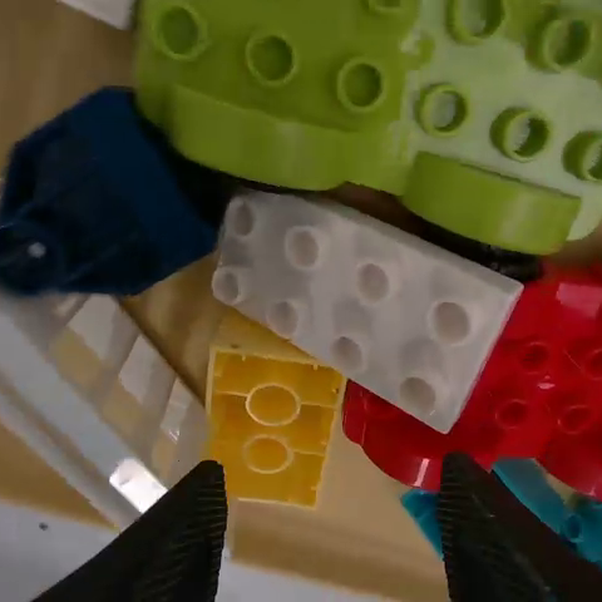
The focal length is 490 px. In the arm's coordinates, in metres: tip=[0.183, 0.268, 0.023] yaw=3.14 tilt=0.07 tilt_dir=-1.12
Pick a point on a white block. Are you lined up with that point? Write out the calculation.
White block: at (358, 295)
Going straight down, the gripper lands at: (336, 404)
Gap right in the image ≈ 0.005 m
Gap up in the image ≈ 0.031 m
Image right, in the arm's axes = (cos(yaw), sin(yaw)) = (cos(3.14), sin(3.14)) = (-1.000, 0.002)
Image up, in the arm's axes = (-sin(yaw), cos(yaw)) = (-0.002, -1.000)
Move = gap right × image right + gap up × image up = 0.005 × (-1.000, 0.002) + 0.031 × (-0.002, -1.000) = (-0.005, -0.031) m
New position = tip + move = (0.183, 0.268) + (-0.005, -0.031) = (0.178, 0.237) m
Distance to move = √((-0.005)² + (-0.031)²) = 0.031 m
Lined up (within 0.02 m)? 0.031 ≥ 0.02, so no
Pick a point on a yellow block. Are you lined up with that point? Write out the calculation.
Yellow block: at (271, 428)
Going straight down, the gripper lands at: (336, 404)
Gap right in the image ≈ -0.017 m
Gap up in the image ≈ -0.009 m
Image right, in the arm's axes = (cos(yaw), sin(yaw)) = (cos(3.14), sin(3.14)) = (-1.000, 0.002)
Image up, in the arm's axes = (-sin(yaw), cos(yaw)) = (-0.002, -1.000)
Move = gap right × image right + gap up × image up = -0.017 × (-1.000, 0.002) + (-0.009) × (-0.002, -1.000) = (0.017, 0.009) m
New position = tip + move = (0.183, 0.268) + (0.017, 0.009) = (0.200, 0.277) m
Distance to move = √(0.017² + 0.009²) = 0.019 m
Lined up (within 0.02 m)? 0.019 < 0.02, so yes
